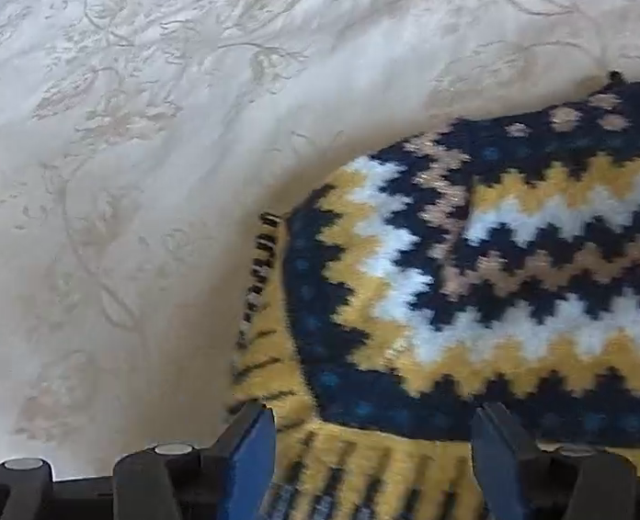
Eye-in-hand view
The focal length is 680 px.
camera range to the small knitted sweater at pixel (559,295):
8 inches.
